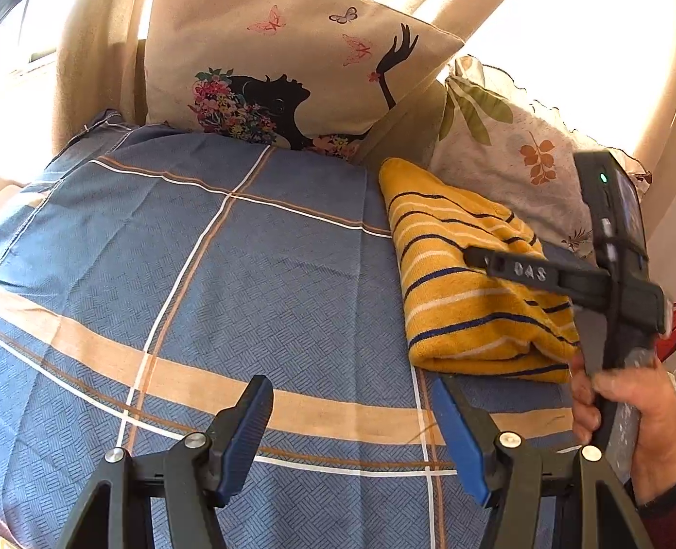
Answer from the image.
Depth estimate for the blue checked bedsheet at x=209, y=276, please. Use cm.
It's roughly 21.8 centimeters from the lens.
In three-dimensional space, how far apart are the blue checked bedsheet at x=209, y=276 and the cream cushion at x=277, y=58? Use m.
About 0.249 meters, straight-line.
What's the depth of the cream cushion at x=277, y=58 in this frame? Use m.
Estimated at 0.264 meters.
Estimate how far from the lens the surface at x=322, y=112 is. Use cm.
Approximately 33.7 centimeters.
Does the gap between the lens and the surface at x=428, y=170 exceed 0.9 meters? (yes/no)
no
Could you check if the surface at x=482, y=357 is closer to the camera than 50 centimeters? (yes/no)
yes
